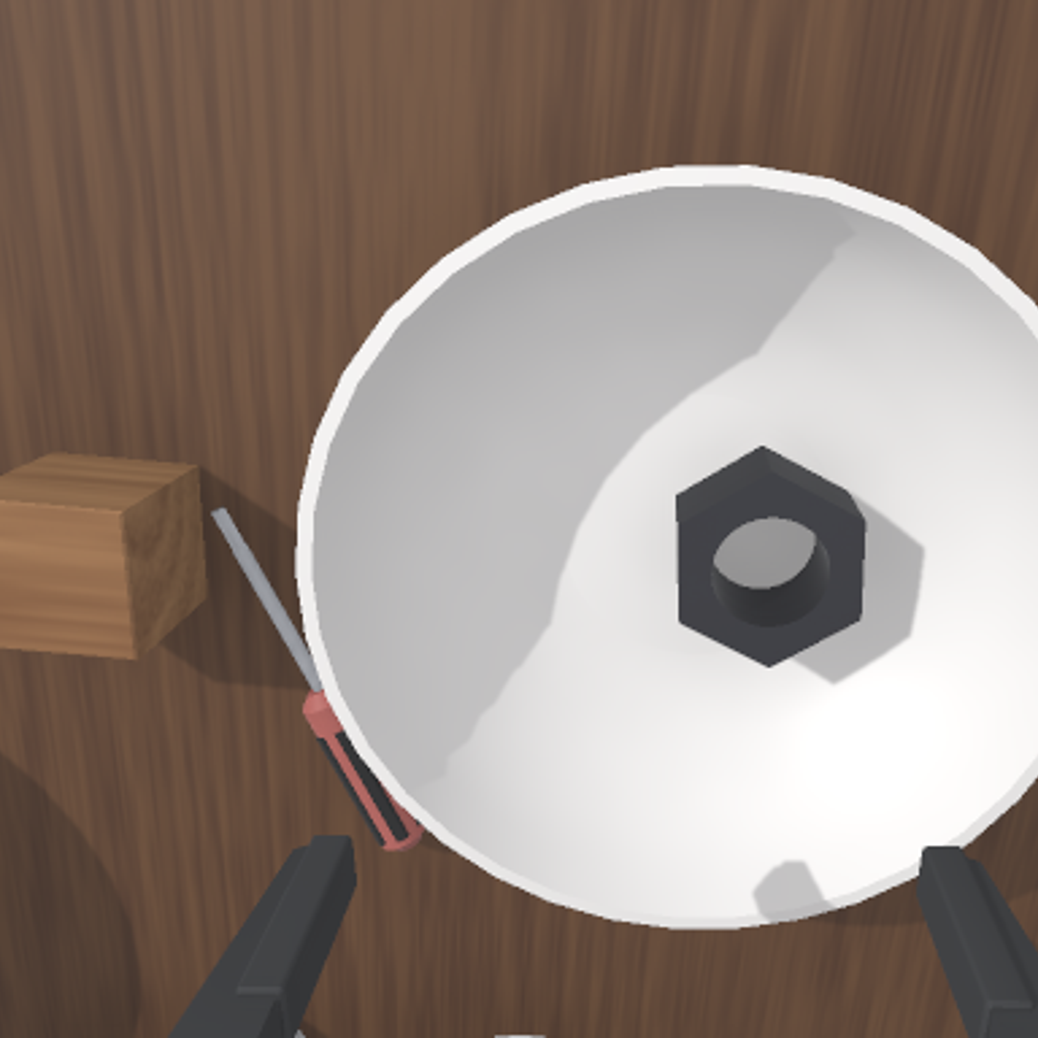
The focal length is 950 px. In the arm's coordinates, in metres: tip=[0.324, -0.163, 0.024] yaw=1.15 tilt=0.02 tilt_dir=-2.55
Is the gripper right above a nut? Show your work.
Nut: at (793, 601)
Going straight down, the gripper lands at: (647, 589)
Offset right in the image: about 0.033 m
Offset up in the image: about 0.003 m
Image right, in the arm's axes = (cos(yaw), sin(yaw)) = (cos(1.15), sin(1.15)) = (0.408, 0.913)
Image up, in the arm's axes = (-sin(yaw), cos(yaw)) = (-0.913, 0.408)
Move = offset right * image right + offset up * image up = 0.033 * (0.408, 0.913) + 0.003 * (-0.913, 0.408) = (0.011, 0.031) m
Goal = tip + move = (0.324, -0.163) + (0.011, 0.031) = (0.335, -0.132) m
Length of the move = sqrt(0.011^2 + 0.031^2) = 0.033 m
Lined up (within 0.02 m)? 0.033 >= 0.02, so no
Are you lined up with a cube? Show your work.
Cube: at (85, 555)
Going straight down, the gripper lands at: (647, 589)
Offset right in the image: about -0.113 m
Offset up in the image: about 0.017 m
Image right, in the arm's axes = (cos(yaw), sin(yaw)) = (cos(1.15), sin(1.15)) = (0.408, 0.913)
Image up, in the arm's axes = (-sin(yaw), cos(yaw)) = (-0.913, 0.408)
Move = offset right * image right + offset up * image up = -0.113 * (0.408, 0.913) + 0.017 * (-0.913, 0.408) = (-0.062, -0.096) m
Goal = tip + move = (0.324, -0.163) + (-0.062, -0.096) = (0.262, -0.259) m
Length of the move = sqrt((-0.062)^2 + (-0.096)^2) = 0.114 m
Lined up (within 0.02 m)? 0.114 >= 0.02, so no
